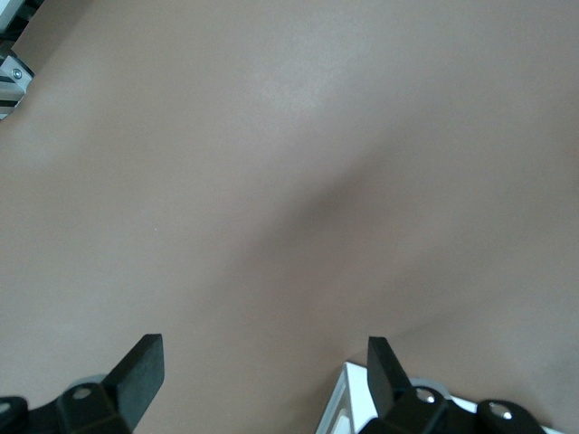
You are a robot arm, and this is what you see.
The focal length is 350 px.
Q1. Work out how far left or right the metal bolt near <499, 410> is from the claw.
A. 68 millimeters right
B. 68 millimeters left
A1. A. 68 millimeters right

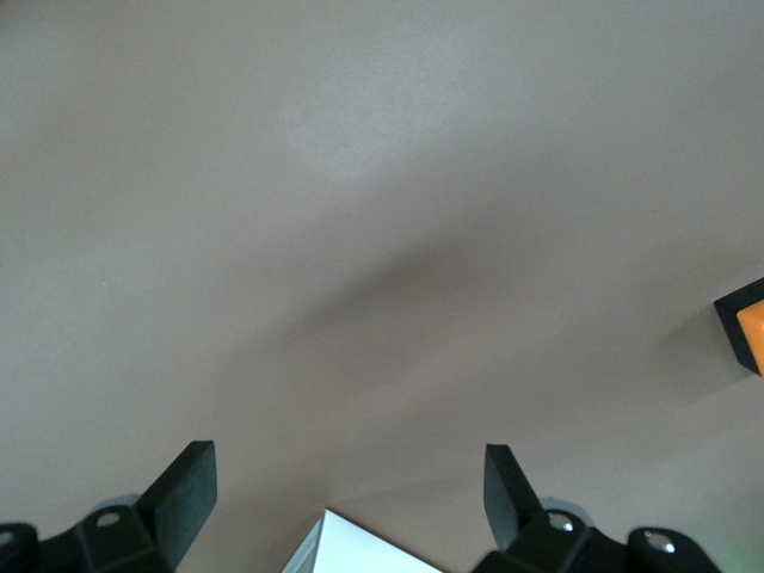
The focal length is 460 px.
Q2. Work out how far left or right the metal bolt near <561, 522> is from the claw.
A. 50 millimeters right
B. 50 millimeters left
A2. A. 50 millimeters right

